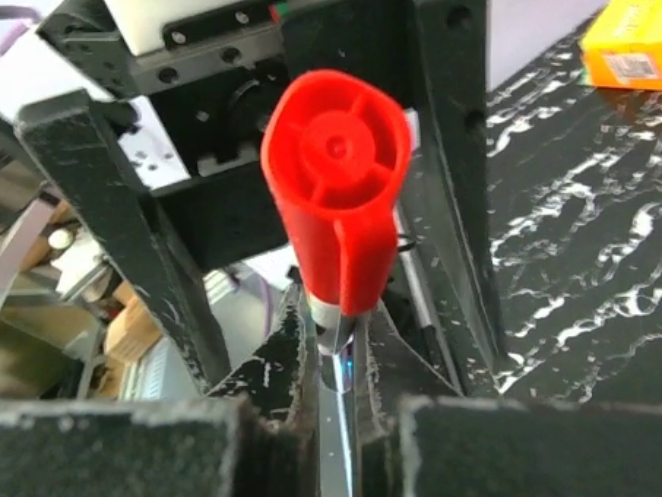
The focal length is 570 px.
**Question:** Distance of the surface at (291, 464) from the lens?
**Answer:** approx. 71 millimeters

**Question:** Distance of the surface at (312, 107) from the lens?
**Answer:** approx. 66 millimeters

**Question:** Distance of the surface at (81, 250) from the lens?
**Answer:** approx. 1427 millimeters

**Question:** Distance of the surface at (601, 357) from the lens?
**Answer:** approx. 446 millimeters

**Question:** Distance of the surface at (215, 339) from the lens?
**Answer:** approx. 198 millimeters

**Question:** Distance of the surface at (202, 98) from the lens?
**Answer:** approx. 189 millimeters

